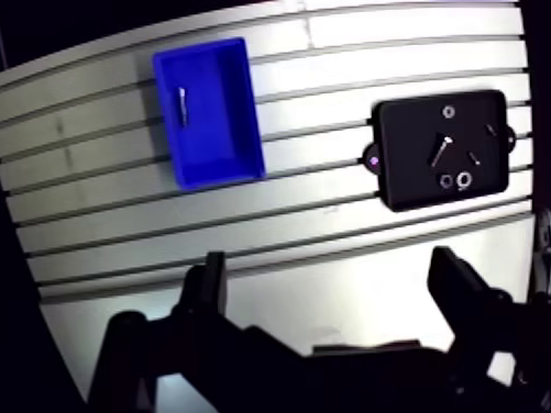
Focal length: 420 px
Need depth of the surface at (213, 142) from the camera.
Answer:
I'd estimate 52.8 centimeters.
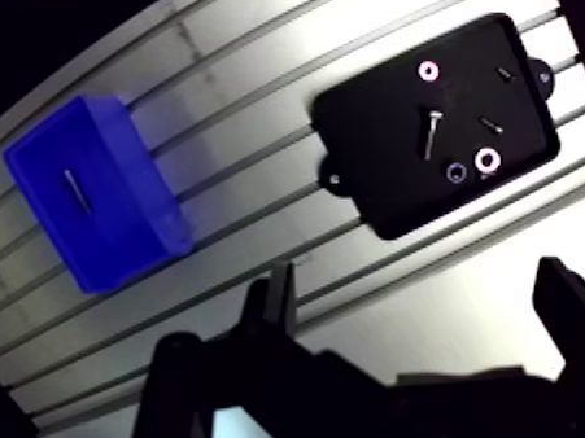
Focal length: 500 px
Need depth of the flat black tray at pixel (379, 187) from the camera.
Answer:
I'd estimate 45.6 centimeters.
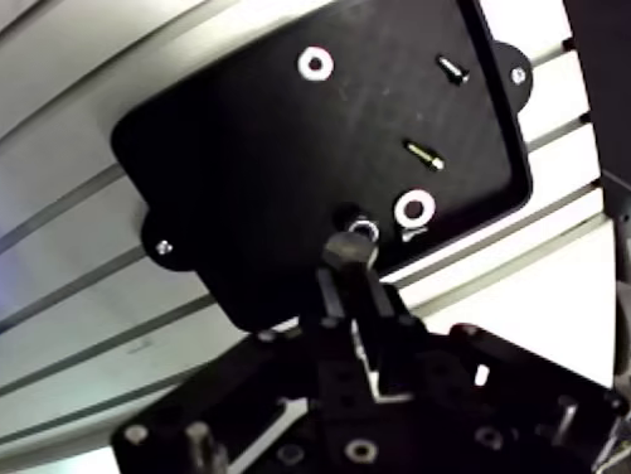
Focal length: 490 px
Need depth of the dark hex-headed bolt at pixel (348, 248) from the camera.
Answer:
I'd estimate 17.7 centimeters.
